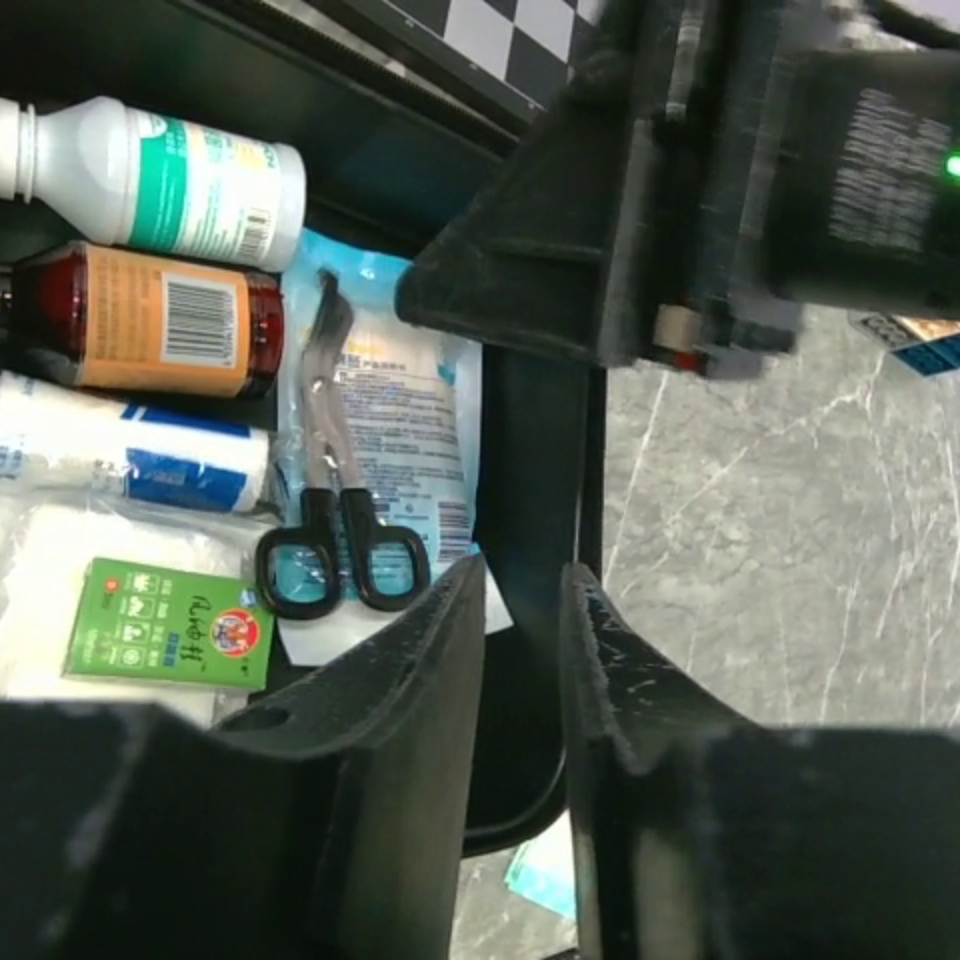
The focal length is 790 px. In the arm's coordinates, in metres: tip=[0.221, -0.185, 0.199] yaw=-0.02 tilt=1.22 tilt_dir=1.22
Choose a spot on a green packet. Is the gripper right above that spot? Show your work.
Green packet: pixel (153, 625)
Spot straight below the gripper: (239, 605)
Offset right in the image ≈ -0.026 m
Offset up in the image ≈ -0.008 m
Image right, in the arm's axes = (cos(yaw), sin(yaw)) = (cos(-0.02), sin(-0.02)) = (1.000, -0.020)
Image up, in the arm's axes = (-sin(yaw), cos(yaw)) = (0.020, 1.000)
Move = offset right × image right + offset up × image up = -0.026 × (1.000, -0.020) + (-0.008) × (0.020, 1.000) = (-0.026, -0.007) m
New position = tip + move = (0.221, -0.185) + (-0.026, -0.007) = (0.195, -0.192) m
Length of the move = √((-0.026)² + (-0.007)²) = 0.027 m
Lined up (within 0.02 m)? 0.027 ≥ 0.02, so no
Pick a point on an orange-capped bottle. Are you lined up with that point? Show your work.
Orange-capped bottle: pixel (83, 315)
Spot straight below the gripper: (239, 605)
Offset right in the image ≈ -0.059 m
Offset up in the image ≈ 0.082 m
Image right, in the arm's axes = (cos(yaw), sin(yaw)) = (cos(-0.02), sin(-0.02)) = (1.000, -0.020)
Image up, in the arm's axes = (-sin(yaw), cos(yaw)) = (0.020, 1.000)
Move = offset right × image right + offset up × image up = -0.059 × (1.000, -0.020) + 0.082 × (0.020, 1.000) = (-0.057, 0.083) m
New position = tip + move = (0.221, -0.185) + (-0.057, 0.083) = (0.164, -0.102) m
Length of the move = √((-0.057)² + 0.083²) = 0.101 m
Lined up (within 0.02 m)? 0.101 ≥ 0.02, so no
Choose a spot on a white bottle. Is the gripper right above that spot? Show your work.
White bottle: pixel (137, 179)
Spot straight below the gripper: (239, 605)
Offset right in the image ≈ -0.050 m
Offset up in the image ≈ 0.130 m
Image right, in the arm's axes = (cos(yaw), sin(yaw)) = (cos(-0.02), sin(-0.02)) = (1.000, -0.020)
Image up, in the arm's axes = (-sin(yaw), cos(yaw)) = (0.020, 1.000)
Move = offset right × image right + offset up × image up = -0.050 × (1.000, -0.020) + 0.130 × (0.020, 1.000) = (-0.047, 0.131) m
New position = tip + move = (0.221, -0.185) + (-0.047, 0.131) = (0.174, -0.054) m
Length of the move = √((-0.047)² + 0.131²) = 0.139 m
Lined up (within 0.02 m)? 0.139 ≥ 0.02, so no
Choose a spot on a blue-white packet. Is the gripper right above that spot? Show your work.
Blue-white packet: pixel (407, 379)
Spot straight below the gripper: (239, 605)
Offset right in the image ≈ 0.065 m
Offset up in the image ≈ 0.098 m
Image right, in the arm's axes = (cos(yaw), sin(yaw)) = (cos(-0.02), sin(-0.02)) = (1.000, -0.020)
Image up, in the arm's axes = (-sin(yaw), cos(yaw)) = (0.020, 1.000)
Move = offset right × image right + offset up × image up = 0.065 × (1.000, -0.020) + 0.098 × (0.020, 1.000) = (0.067, 0.097) m
New position = tip + move = (0.221, -0.185) + (0.067, 0.097) = (0.288, -0.088) m
Length of the move = √(0.067² + 0.097²) = 0.118 m
Lined up (within 0.02 m)? 0.118 ≥ 0.02, so no
